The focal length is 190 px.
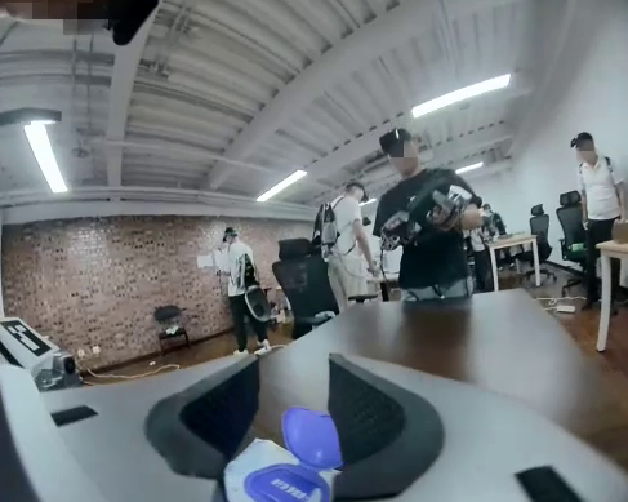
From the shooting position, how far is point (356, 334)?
629mm

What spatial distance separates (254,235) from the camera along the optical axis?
14.563ft

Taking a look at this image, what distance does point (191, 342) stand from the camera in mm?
2790

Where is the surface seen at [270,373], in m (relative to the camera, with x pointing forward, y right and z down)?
(0.456, -0.112, 0.331)

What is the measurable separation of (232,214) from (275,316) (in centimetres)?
236.1

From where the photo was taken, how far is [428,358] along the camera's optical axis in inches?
15.53

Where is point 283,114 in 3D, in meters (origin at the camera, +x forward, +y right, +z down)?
(1.904, -0.309, -1.526)

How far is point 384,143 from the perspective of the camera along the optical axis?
899 mm

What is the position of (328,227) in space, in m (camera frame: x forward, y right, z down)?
(1.841, 0.136, -0.221)

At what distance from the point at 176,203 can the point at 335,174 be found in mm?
3471

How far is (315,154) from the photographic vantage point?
11.422ft

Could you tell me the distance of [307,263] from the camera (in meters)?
1.542

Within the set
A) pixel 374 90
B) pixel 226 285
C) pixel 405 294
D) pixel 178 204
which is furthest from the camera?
pixel 226 285

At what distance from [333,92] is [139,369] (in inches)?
177.90

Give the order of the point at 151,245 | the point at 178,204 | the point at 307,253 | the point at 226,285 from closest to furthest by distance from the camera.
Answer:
the point at 307,253
the point at 151,245
the point at 178,204
the point at 226,285

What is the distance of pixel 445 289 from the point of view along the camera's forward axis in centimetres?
80.6

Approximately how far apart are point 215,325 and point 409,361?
12.139 feet

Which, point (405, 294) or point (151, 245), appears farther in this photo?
point (151, 245)

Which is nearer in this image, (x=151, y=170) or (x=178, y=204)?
(x=151, y=170)

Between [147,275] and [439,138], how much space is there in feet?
19.610

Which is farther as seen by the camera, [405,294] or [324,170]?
[324,170]

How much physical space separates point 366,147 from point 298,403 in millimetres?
3576

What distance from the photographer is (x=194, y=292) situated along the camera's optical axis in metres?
3.059
